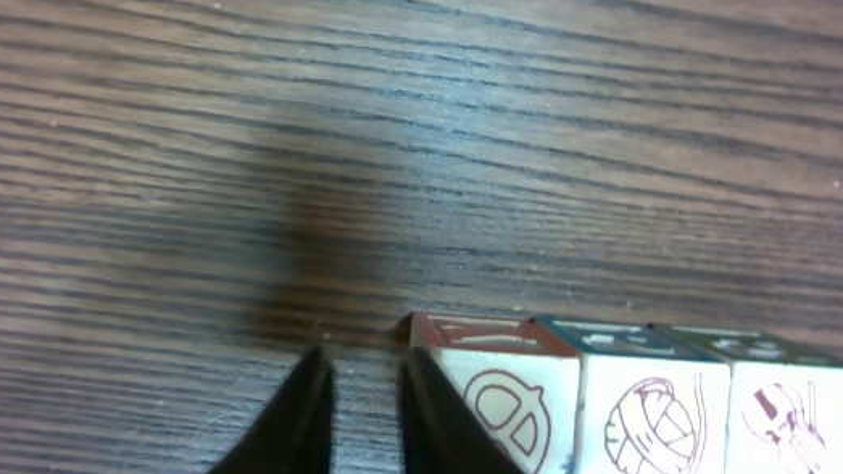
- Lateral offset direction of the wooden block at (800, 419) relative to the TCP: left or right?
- right
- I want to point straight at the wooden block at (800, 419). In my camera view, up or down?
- down
